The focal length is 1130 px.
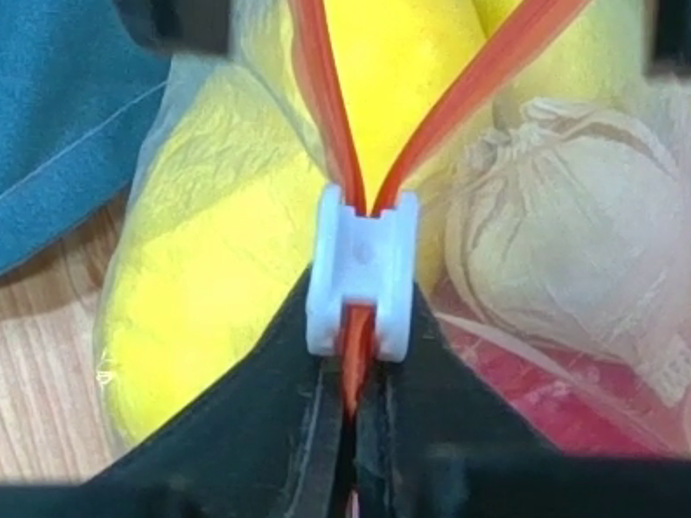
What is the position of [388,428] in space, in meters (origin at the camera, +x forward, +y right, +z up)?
(0.093, 0.003, -0.014)

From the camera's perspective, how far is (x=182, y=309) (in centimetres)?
19.8

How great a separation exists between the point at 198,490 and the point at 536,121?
130 millimetres

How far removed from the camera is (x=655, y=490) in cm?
3.5

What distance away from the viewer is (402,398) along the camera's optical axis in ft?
0.32

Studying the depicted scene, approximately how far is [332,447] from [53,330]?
28.4 cm

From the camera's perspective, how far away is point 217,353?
0.19 m

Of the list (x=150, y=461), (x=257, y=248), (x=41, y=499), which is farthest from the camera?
(x=257, y=248)

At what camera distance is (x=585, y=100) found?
20.0cm

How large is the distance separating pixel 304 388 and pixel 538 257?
9.9 centimetres

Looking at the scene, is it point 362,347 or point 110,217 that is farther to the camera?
point 110,217

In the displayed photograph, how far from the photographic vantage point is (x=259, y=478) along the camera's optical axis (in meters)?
0.08

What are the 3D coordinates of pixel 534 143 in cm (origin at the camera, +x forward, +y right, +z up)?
(19.4, 3.3, 2.0)

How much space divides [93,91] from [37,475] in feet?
0.39

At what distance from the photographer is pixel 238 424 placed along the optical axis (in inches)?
3.67

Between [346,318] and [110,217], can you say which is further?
[110,217]

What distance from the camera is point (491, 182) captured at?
0.19m

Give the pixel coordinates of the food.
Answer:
(377, 61)
